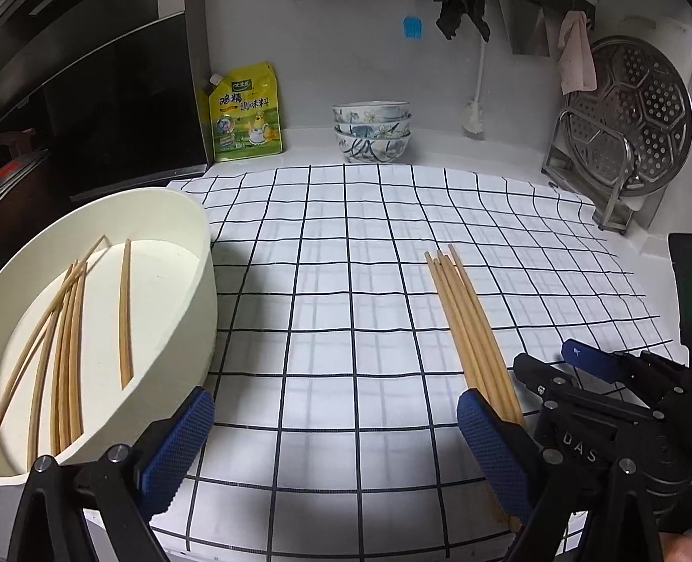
[request] What is the depth value of point <266, 489>? (in cm) Roughly is fine.
[reply] That's 14 cm.
[request] Distance of point <215, 467> from the lens? (in cm) Roughly is fine.
[reply] Estimated at 14 cm.
[request] Estimate the distance between the camera and point <511, 431>. (in cm) Roughly is fine.
[reply] 8 cm from the camera.
[request] Tell me if point <156, 80> is farther away than point <445, 356>. (Y/N)
[reply] Y
[request] How much distance lies between point <511, 431> and point <215, 467>, point to point? (in cm) Roughly is fine.
[reply] Around 16 cm.
[request] Can you tell how far point <84, 371> is from the camera? (in cm) Roughly is fine.
[reply] About 16 cm.
